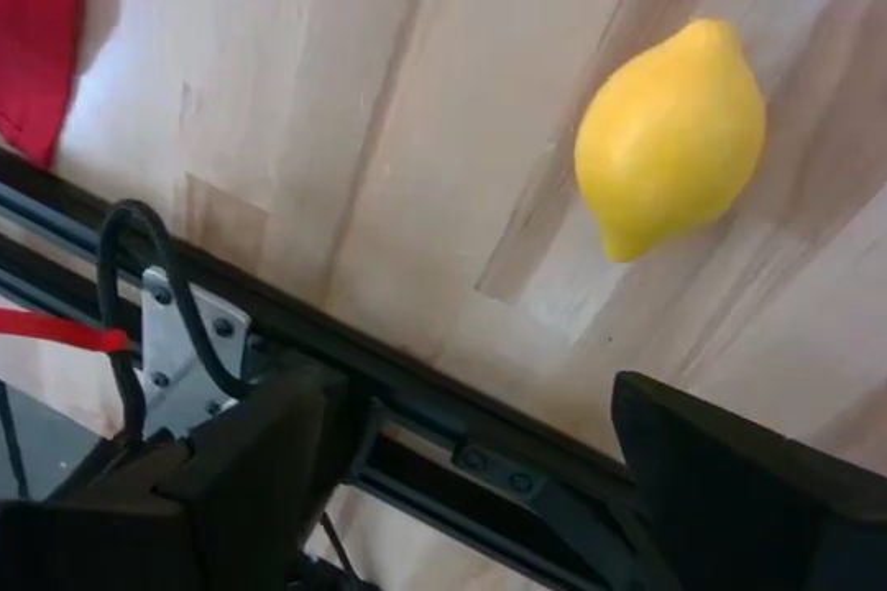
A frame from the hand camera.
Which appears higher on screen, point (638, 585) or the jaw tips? The jaw tips
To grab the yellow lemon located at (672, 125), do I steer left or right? Right
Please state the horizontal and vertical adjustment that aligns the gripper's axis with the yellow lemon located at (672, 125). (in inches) Right: 2.2 in, up: 2.0 in
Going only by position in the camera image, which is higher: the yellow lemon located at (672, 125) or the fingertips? The yellow lemon located at (672, 125)
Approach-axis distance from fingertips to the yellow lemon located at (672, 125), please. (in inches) 2.0 in
